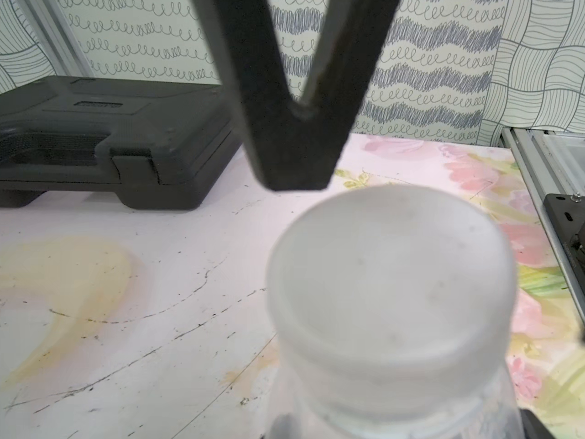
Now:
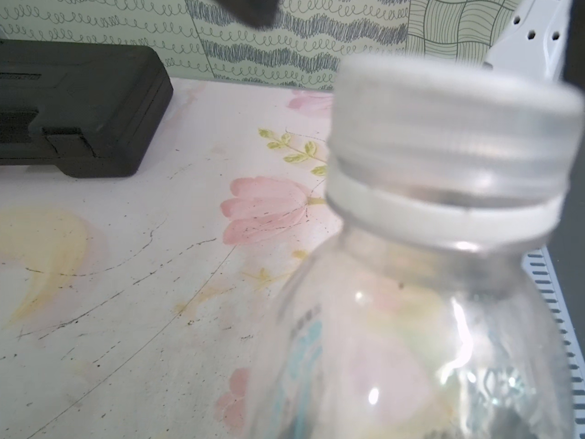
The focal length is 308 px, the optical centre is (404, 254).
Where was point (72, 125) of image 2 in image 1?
[142, 146]
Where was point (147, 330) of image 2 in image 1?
[183, 408]
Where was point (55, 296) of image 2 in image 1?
[74, 349]
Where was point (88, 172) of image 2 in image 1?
[148, 202]
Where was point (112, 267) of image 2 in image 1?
[153, 314]
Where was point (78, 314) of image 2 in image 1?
[96, 377]
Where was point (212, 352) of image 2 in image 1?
out of view
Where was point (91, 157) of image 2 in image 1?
[155, 183]
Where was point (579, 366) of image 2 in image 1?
out of view
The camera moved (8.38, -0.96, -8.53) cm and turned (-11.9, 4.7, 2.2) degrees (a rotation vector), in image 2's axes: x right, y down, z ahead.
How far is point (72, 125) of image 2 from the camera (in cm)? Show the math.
In image 1: (142, 146)
Lens distortion: small, but non-square pixels can throw off triangulation
Depth by eye ~ 32.0 cm
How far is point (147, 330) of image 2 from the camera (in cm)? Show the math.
In image 1: (183, 408)
Lens distortion: small, but non-square pixels can throw off triangulation
Depth by eye ~ 27.8 cm
